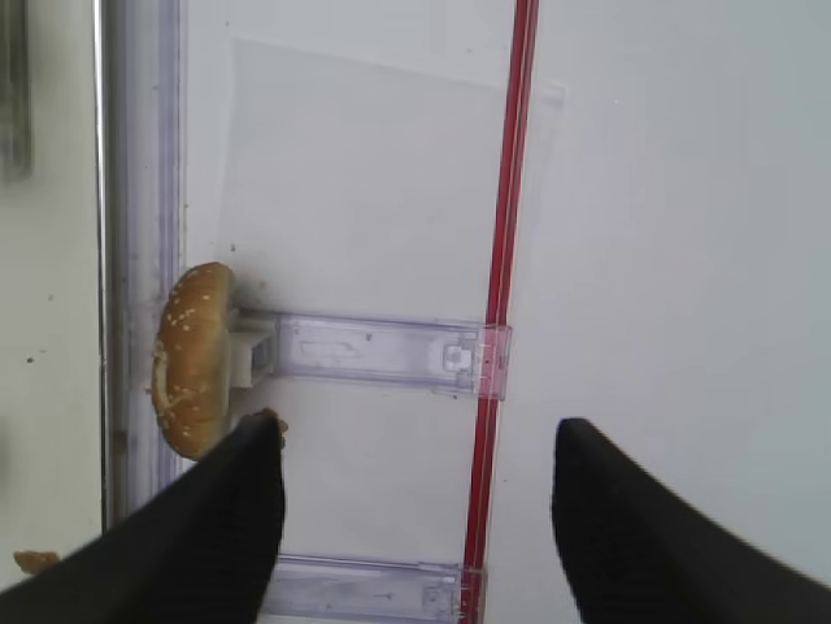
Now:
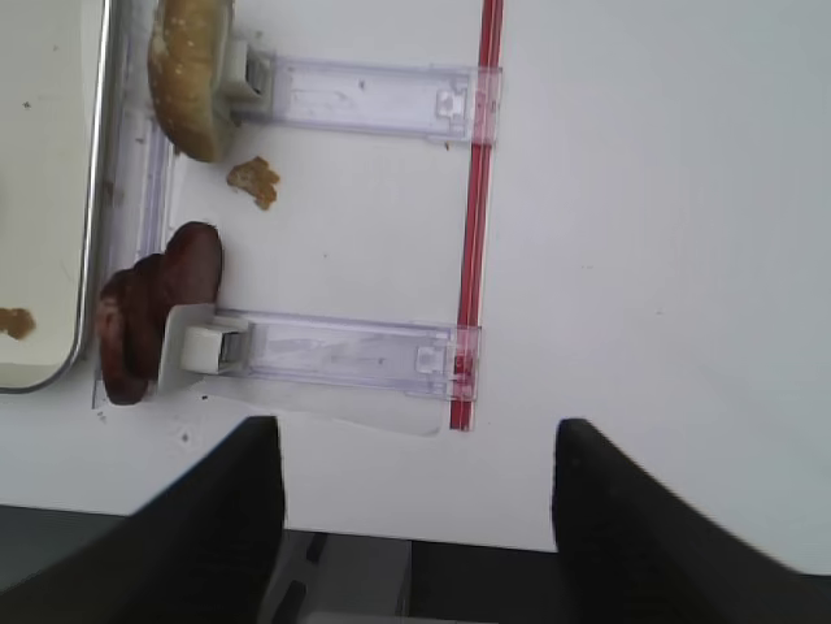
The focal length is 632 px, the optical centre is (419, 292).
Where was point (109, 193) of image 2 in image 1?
[123, 441]
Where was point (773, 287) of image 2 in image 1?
[772, 535]
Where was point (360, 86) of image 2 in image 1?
[367, 338]
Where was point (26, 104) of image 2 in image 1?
[29, 360]
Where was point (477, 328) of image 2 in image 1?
[481, 571]
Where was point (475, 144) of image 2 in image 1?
[482, 399]
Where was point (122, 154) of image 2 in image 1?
[132, 403]
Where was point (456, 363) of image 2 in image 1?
[462, 603]
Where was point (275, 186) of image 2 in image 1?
[284, 434]
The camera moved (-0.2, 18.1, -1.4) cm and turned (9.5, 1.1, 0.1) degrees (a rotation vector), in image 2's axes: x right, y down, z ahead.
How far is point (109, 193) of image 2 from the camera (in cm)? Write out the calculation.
Same point in image 1: (123, 441)
Lens distortion: small
Without the rotation = (123, 441) rotated by (-9.5, -1.1, -0.1) degrees = (91, 560)
Disparity in y = 560 - 193 = 367 px
Pixels from centre = 560 - 292 = 268 px
Depth = (focal length * move down - pixels from centre * move ahead) / disparity = (632 * 18.1 - 268 * (-1.4)) / 367 = (11439.2 - (-375.2)) / 367 = 11814.4 / 367 = 32.2 cm
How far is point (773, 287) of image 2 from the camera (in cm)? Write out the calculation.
Same point in image 1: (772, 535)
Lens distortion: small
Without the rotation = (772, 535) rotated by (-9.5, -1.1, -0.1) degrees = (785, 660)
Disparity in y = 660 - 287 = 373 px
Pixels from centre = 660 - 292 = 368 px
Depth = (focal length * move down - pixels from centre * move ahead) / disparity = (632 * 18.1 - 368 * (-1.4)) / 373 = (11439.2 - (-515.2)) / 373 = 11954.4 / 373 = 32.0 cm
